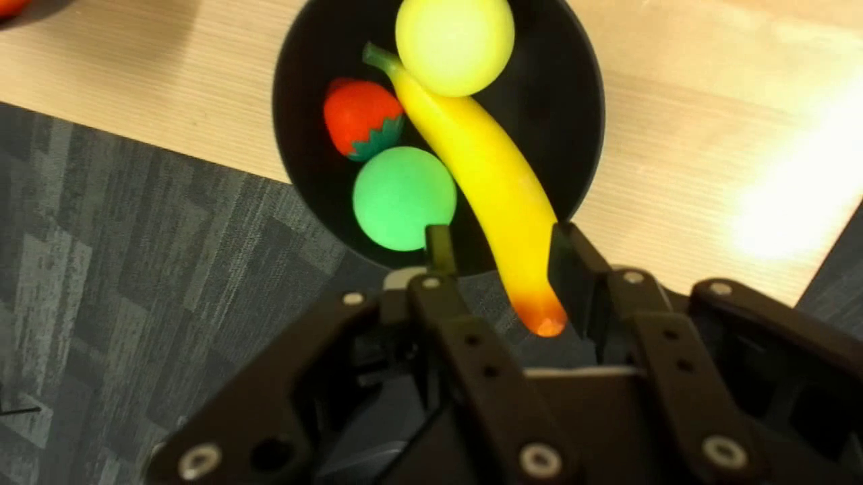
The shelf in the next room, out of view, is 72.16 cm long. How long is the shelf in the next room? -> 72.16 cm
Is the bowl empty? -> No, the bowl has things in it.
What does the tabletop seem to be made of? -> It seems to be made of light wood.
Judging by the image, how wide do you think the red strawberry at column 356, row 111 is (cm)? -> 4.8 cm
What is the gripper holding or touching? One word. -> Banana
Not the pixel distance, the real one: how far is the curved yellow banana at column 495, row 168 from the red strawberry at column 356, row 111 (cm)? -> 9.4 cm
